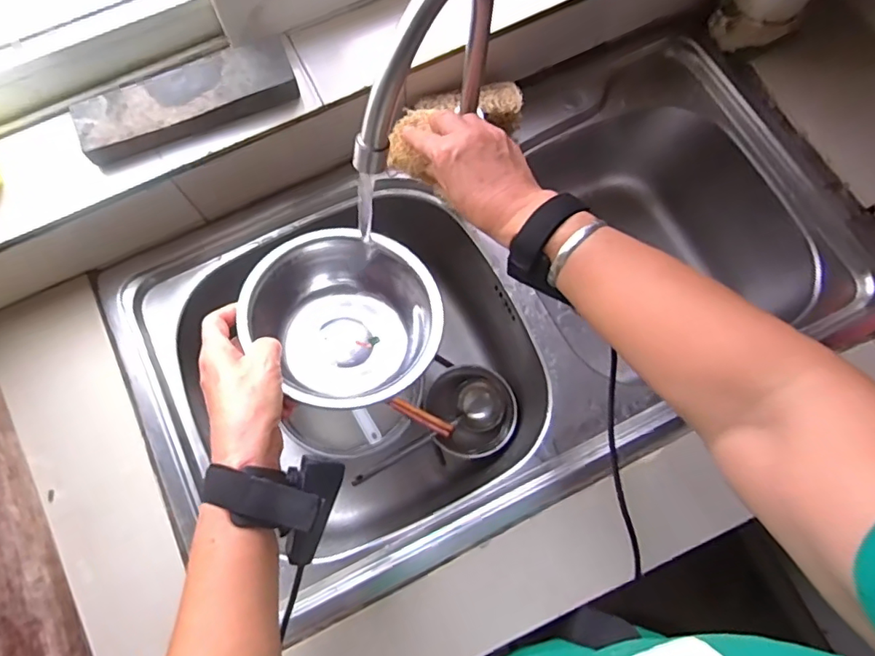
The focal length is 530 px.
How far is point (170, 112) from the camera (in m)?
0.49
